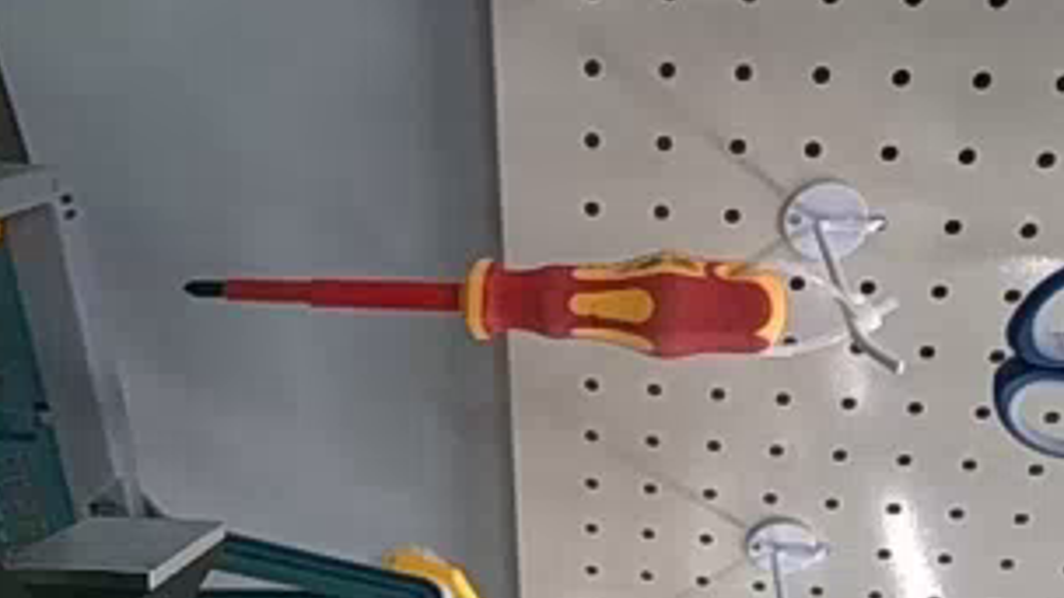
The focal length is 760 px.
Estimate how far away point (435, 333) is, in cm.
39.3
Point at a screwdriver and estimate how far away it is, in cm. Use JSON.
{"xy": [670, 305], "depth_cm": 22.6}
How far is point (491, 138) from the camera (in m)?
0.343
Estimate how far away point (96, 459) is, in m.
0.251
